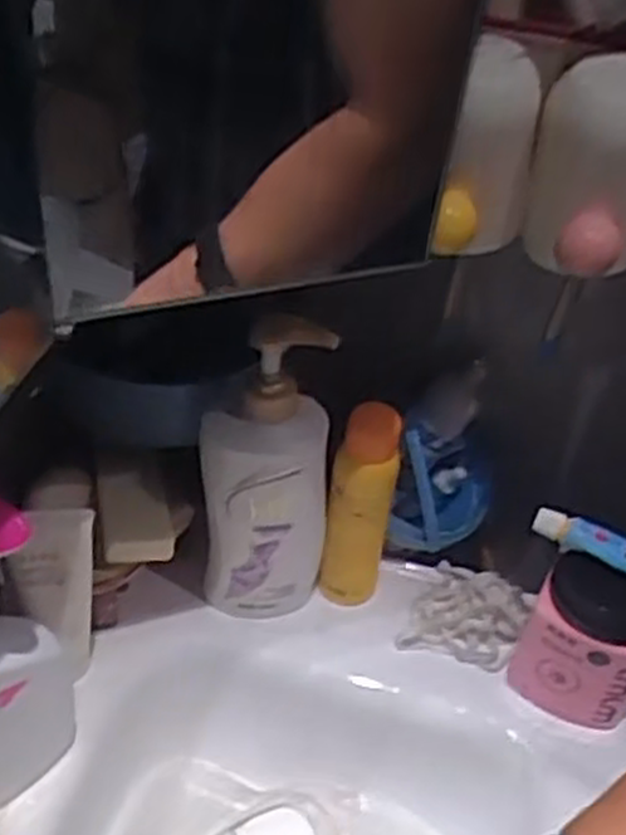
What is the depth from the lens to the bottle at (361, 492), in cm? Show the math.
Edge pixels: (379, 401), (339, 605)
Physical size across the line of sight ≈ 14.8 cm
Size in the image = √((379 - 339)² + (605 - 401)²) = 208 px
Focal length ≈ 1000 px
Distance from the camera = focal length × physical size / size in the image = 1000 × 14.8 / 208 = 71.2 cm
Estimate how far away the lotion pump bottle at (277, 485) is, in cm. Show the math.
Edge pixels: (277, 314), (256, 619)
Physical size across the line of sight ≈ 20.6 cm
Size in the image = √((277 - 256)² + (619 - 314)²) = 306 px
Distance from the camera = focal length × physical size / size in the image = 1000 × 20.6 / 306 = 67.3 cm
